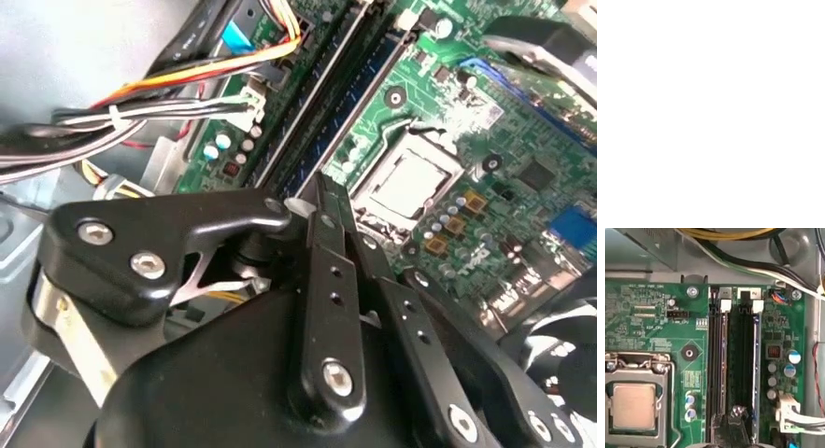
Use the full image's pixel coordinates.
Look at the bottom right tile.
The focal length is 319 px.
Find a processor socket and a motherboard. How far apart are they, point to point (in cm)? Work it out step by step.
Processor socket: pixel (633, 406), depth ≈ 22.0 cm
Motherboard: pixel (652, 323), depth ≈ 22.6 cm
Offset across the image ≈ 5.9 cm
Depth offset = 22.6 - 22.0 = 0.6 cm
Distance = √(offset across the image² + depth offset²) = √(5.9² + 0.6²) = 5.9 cm
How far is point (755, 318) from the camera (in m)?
0.205
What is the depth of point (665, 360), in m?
0.223
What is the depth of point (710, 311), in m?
0.212
